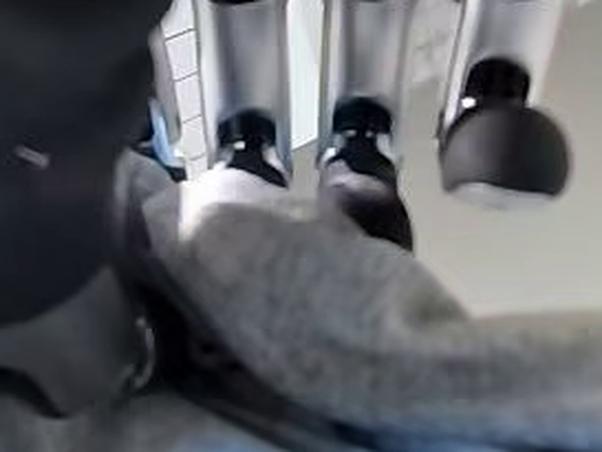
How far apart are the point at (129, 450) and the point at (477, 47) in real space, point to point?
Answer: 90 mm
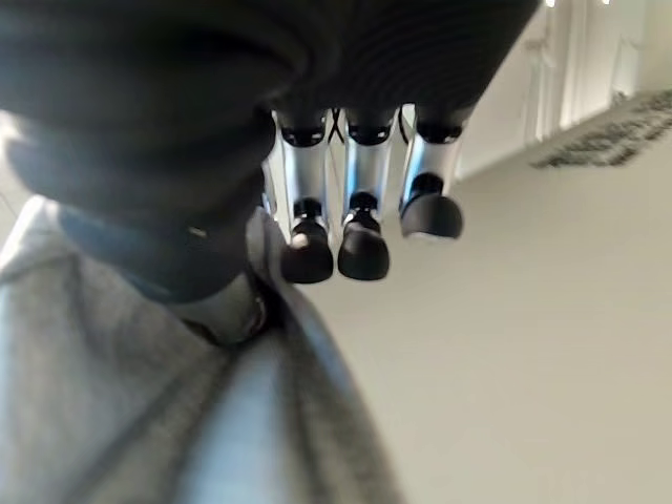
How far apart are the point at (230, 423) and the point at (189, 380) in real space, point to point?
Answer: 16 mm
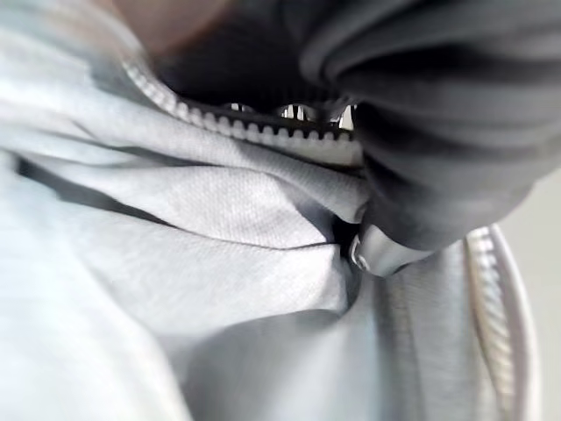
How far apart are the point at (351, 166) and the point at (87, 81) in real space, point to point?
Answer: 114 mm
